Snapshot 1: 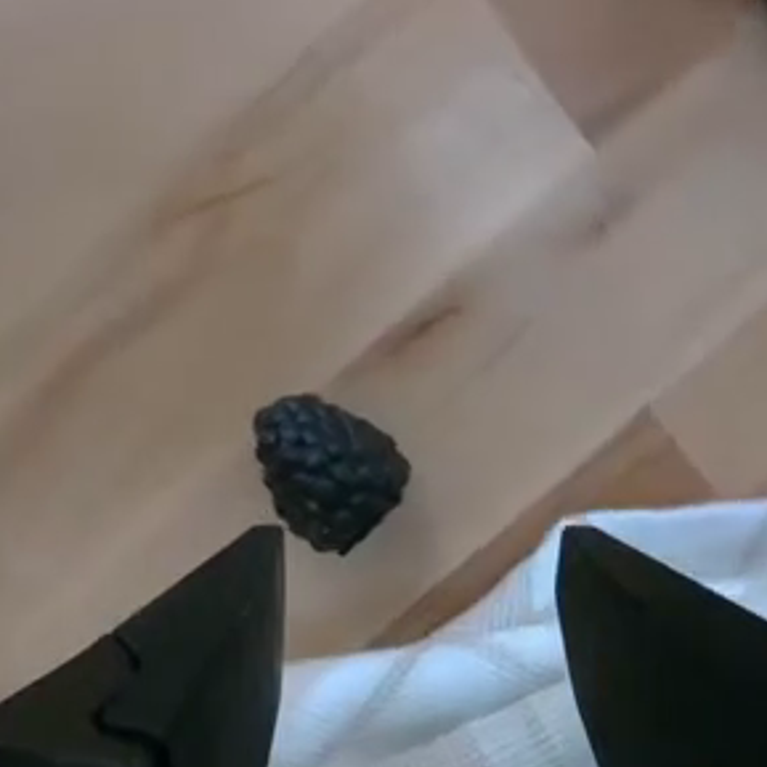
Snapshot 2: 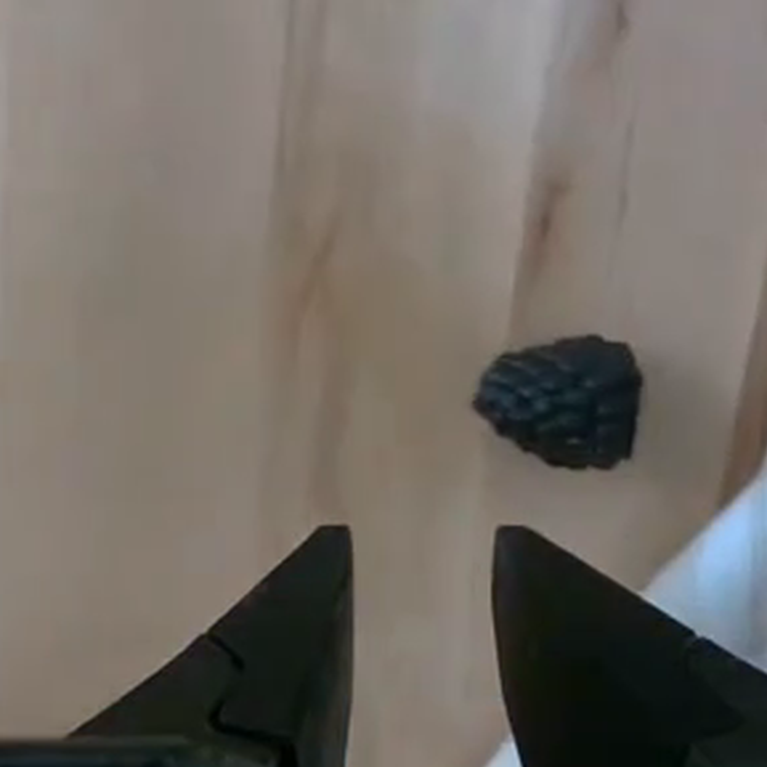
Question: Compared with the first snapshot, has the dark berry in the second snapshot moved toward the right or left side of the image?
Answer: right

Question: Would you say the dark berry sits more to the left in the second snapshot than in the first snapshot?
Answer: no

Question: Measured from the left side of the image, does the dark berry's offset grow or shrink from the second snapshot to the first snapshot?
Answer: shrink

